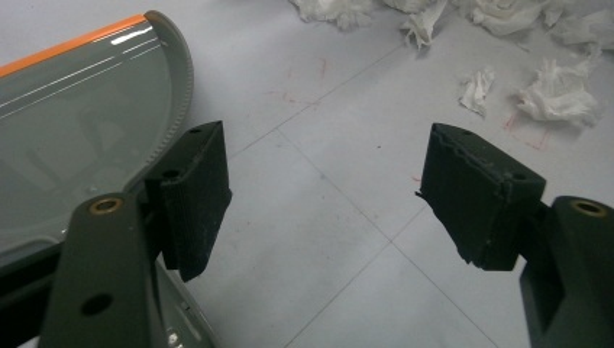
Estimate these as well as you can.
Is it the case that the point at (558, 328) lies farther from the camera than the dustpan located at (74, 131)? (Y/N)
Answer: N
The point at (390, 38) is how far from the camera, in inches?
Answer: 9.3
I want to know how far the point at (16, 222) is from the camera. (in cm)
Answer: 15.4
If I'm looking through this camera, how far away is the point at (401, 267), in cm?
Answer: 15.7
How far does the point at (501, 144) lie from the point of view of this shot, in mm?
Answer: 196
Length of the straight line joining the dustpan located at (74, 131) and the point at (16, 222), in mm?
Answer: 56
